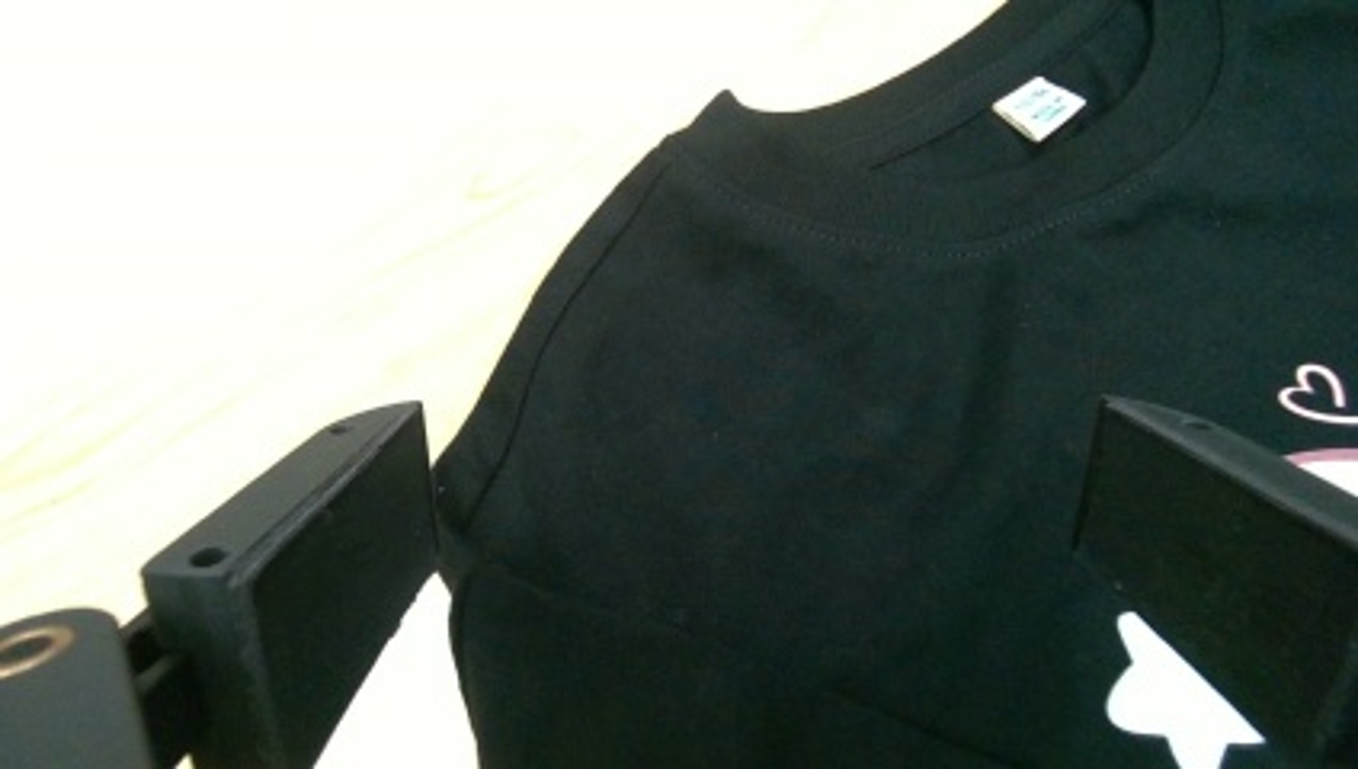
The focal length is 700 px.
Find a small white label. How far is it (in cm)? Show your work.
Pixel: (1039, 107)
Endpoints: (1022, 84), (1056, 127)
Span in the image = sqrt((1056 - 1022)^2 + (127 - 84)^2) = 55 px
Real span ≈ 1.4 cm
Depth = focal length * real span / span in the image = 700 * 1.4 / 55 = 17.8 cm
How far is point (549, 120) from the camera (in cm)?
17.6
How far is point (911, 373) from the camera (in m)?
0.144
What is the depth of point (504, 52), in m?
0.185
